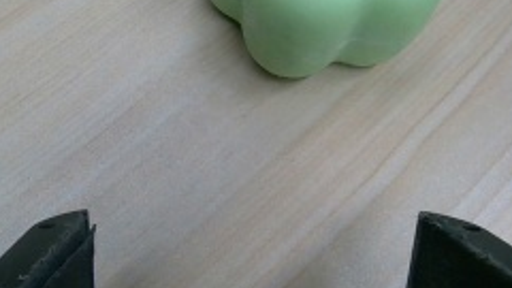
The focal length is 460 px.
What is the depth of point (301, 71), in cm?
12.9
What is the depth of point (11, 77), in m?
0.133
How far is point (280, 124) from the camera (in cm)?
13.4
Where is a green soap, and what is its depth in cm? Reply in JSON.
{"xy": [325, 9], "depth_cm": 10.8}
